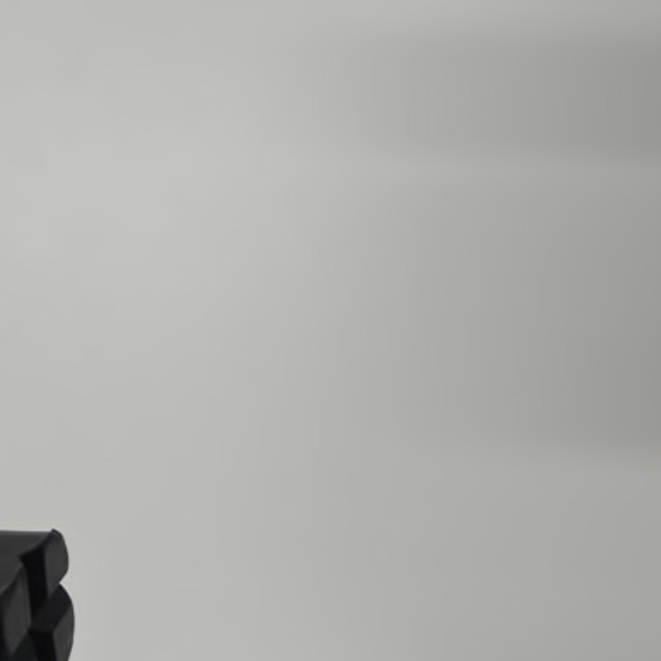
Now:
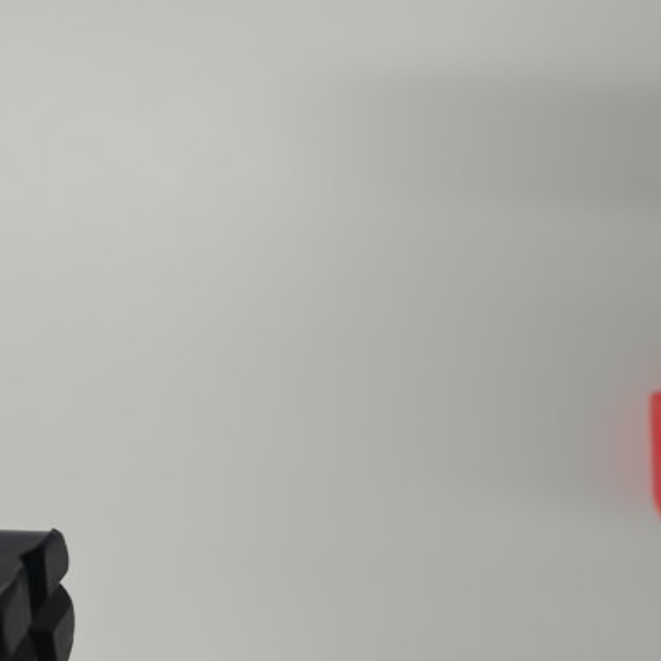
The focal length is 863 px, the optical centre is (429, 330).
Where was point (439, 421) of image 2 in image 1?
[546, 458]
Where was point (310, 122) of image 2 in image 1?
[430, 206]
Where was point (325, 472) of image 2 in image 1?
[445, 507]
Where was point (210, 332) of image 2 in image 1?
[345, 389]
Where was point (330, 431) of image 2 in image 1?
[449, 471]
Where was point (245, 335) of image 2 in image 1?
[374, 390]
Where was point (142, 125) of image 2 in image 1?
[287, 216]
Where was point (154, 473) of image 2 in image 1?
[296, 514]
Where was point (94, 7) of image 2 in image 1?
[247, 119]
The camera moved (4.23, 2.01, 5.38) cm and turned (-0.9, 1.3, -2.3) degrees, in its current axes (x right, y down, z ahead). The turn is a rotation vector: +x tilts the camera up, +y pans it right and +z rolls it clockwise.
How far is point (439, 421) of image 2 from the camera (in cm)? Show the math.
Same point in image 1: (546, 458)
Lens distortion: small
Without the rotation = (546, 458) rotated by (0.9, -1.3, 2.3) degrees = (521, 448)
Parallax in x = 521 - 439 = 82 px
Pixels from centre = 521 - 429 = 92 px
Depth = (focal length * move right - pixels from centre * move ahead) / parallax = (863 * 4.23 - 92 * 5.38) / 82 = (3650.49 - 494.96) / 82 = 3155.53 / 82 = 38.5 cm
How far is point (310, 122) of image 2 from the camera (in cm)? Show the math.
Same point in image 1: (430, 206)
Lens distortion: small
Without the rotation = (430, 206) rotated by (0.9, -1.3, 2.3) degrees = (416, 192)
Parallax in x = 416 - 310 = 106 px
Pixels from centre = 416 - 429 = -13 px
Depth = (focal length * move right - pixels from centre * move ahead) / parallax = (863 * 4.23 - (-13) * 5.38) / 106 = (3650.49 - (-69.94)) / 106 = 3720.43 / 106 = 35.1 cm
